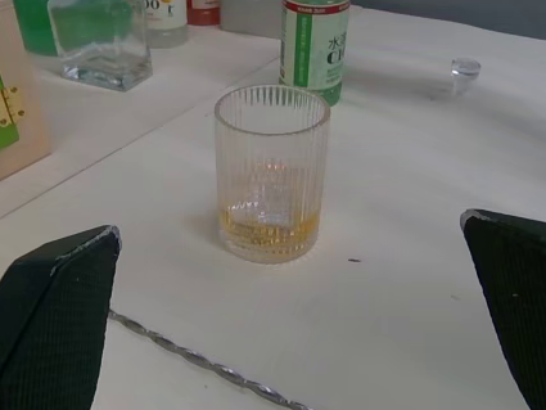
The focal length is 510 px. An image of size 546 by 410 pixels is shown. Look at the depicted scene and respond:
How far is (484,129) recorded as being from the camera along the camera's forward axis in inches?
18.58

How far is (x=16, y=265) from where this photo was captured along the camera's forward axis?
7.4cm

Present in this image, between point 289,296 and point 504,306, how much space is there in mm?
217

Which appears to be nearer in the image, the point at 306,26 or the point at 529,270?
the point at 529,270

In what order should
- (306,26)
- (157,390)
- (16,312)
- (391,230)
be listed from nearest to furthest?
1. (16,312)
2. (157,390)
3. (391,230)
4. (306,26)

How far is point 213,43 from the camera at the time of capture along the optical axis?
63.5cm

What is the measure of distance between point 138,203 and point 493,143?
0.308m

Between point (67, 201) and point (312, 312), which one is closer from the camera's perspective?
point (312, 312)

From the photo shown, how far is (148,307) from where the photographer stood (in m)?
0.290

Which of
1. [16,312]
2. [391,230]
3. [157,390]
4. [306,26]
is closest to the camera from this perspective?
[16,312]

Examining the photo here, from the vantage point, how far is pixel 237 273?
0.315 meters

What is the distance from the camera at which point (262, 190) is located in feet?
0.959

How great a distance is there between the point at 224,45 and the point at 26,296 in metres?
0.599

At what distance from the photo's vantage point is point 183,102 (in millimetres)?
501

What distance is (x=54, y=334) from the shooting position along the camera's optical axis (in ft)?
0.227

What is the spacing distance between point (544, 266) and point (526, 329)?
1.2 centimetres

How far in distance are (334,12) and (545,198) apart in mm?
229

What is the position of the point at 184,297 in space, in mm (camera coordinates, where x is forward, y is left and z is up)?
(297, 52, -54)

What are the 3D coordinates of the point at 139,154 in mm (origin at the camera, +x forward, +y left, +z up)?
(422, 113, 42)

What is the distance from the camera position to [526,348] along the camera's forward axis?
0.083 metres

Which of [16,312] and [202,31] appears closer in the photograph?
[16,312]

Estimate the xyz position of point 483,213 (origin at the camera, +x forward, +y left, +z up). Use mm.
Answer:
(96, -39, -2)

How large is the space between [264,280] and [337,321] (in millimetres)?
52
